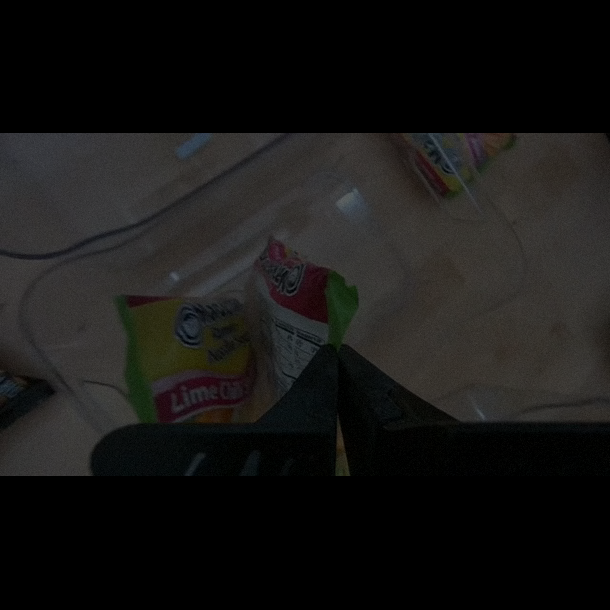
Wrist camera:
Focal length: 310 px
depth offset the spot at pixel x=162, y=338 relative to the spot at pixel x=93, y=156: -105 millimetres
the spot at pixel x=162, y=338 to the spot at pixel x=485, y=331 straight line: 316 millimetres
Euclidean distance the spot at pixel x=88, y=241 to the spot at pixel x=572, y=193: 505 millimetres
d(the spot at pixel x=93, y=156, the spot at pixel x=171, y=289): 116 millimetres
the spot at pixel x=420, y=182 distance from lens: 309 millimetres
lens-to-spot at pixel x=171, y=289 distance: 245 millimetres
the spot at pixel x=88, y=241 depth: 231 millimetres
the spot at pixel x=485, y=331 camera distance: 323 millimetres
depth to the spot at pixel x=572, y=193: 363 millimetres
